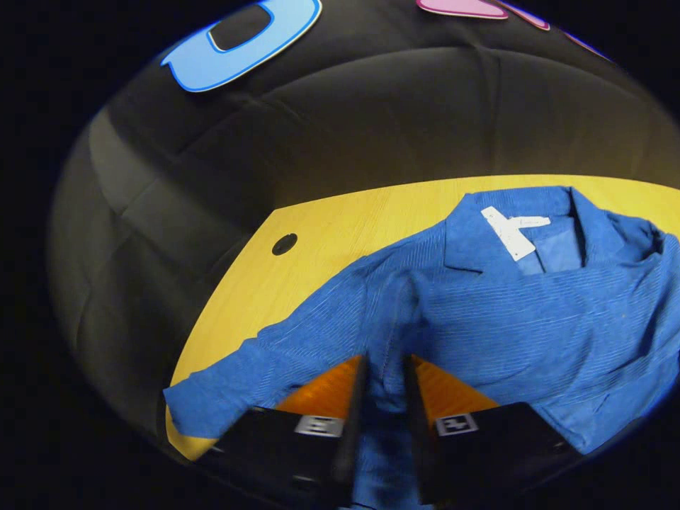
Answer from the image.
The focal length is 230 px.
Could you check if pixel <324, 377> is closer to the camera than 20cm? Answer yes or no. yes
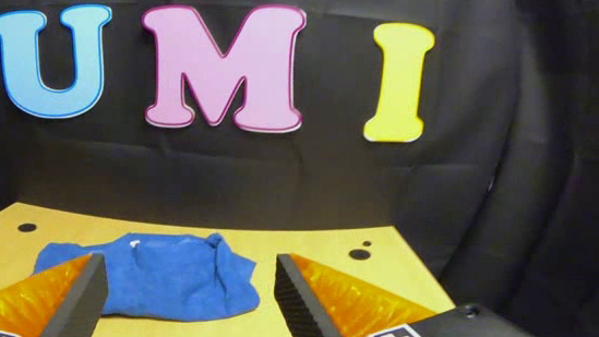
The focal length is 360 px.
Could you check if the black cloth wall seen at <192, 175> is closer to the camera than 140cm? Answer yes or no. yes
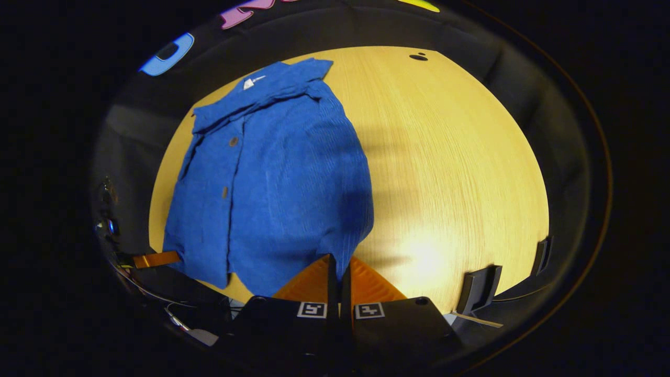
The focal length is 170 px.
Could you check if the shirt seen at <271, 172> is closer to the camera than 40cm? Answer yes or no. yes
